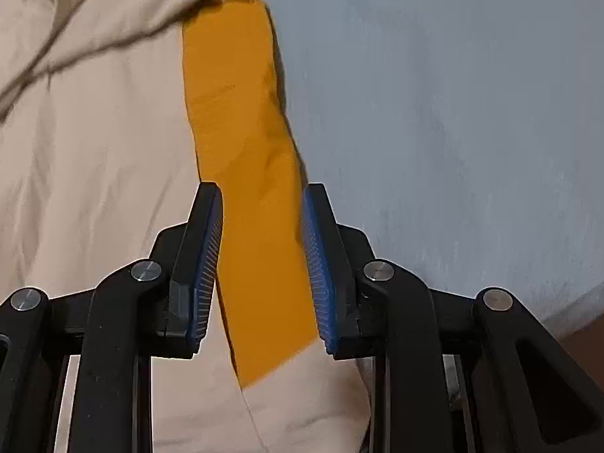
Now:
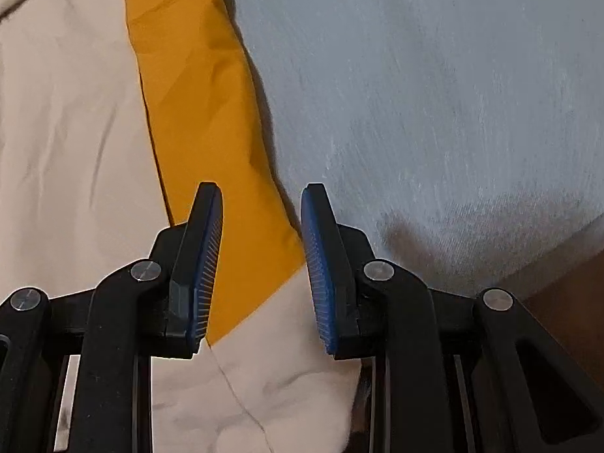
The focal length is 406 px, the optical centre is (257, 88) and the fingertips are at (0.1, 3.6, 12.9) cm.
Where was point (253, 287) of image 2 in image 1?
[287, 341]
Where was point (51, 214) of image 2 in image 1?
[97, 262]
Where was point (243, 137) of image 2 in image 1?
[290, 217]
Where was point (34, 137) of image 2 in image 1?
[86, 191]
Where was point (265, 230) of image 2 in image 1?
[301, 292]
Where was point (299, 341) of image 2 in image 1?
[323, 388]
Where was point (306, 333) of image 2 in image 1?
[329, 380]
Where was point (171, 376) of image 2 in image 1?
[199, 415]
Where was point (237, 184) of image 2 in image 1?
[281, 254]
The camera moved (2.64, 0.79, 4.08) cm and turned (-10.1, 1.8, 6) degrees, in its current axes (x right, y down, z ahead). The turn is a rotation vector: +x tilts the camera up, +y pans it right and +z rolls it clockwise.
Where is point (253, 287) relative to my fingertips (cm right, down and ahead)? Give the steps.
In image 1: (287, 341)
Lens distortion: too large to triangulate
Depth ≈ 19.5 cm
Right of the camera ≈ -0.2 cm
Down from the camera ≈ 10.5 cm
From the fingertips = (right, down, depth) − fingertips = (-0.2, 10.5, 19.5) − (0.1, 3.6, 12.9) = (-0.3, 6.9, 6.6) cm
Between the fingers? no
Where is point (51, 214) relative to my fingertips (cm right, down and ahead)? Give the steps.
In image 1: (97, 262)
Lens distortion: too large to triangulate
Depth ≈ 24.9 cm
Right of the camera ≈ -14.6 cm
Down from the camera ≈ 8.9 cm
From the fingertips = (right, down, depth) − fingertips = (-14.6, 8.9, 24.9) − (0.1, 3.6, 12.9) = (-14.7, 5.3, 12.0) cm
Between the fingers? no
